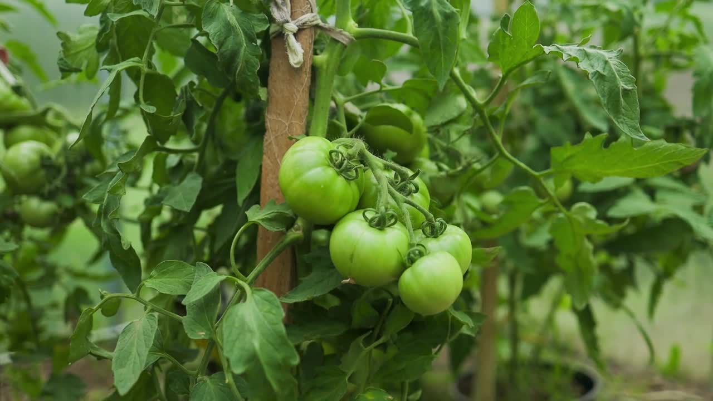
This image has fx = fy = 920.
Query: The green leaf at pixel [621, 159] or the black plant pot bigger?
Result: black plant pot
Query: Jaw opening for the green tomato at pixel [317, 182], in mm? Just the number.
Result: 64
Query: In this picture, how far from the camera is the green tomato at pixel [317, 182], in mm? Just the number.
Result: 681
Query: In the real world, how wide is the cluster of green tomatoes at pixel [376, 219], in mm? Just the number.
Result: 166
